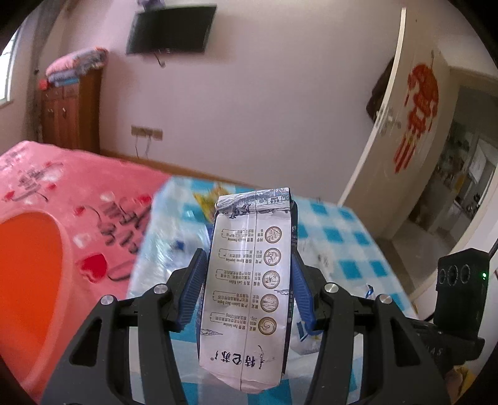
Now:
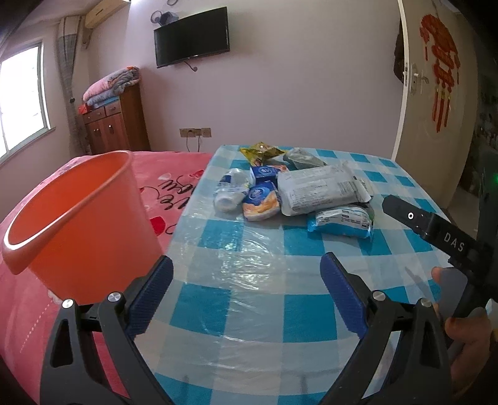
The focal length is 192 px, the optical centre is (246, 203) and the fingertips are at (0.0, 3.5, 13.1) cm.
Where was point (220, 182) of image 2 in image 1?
[171, 248]
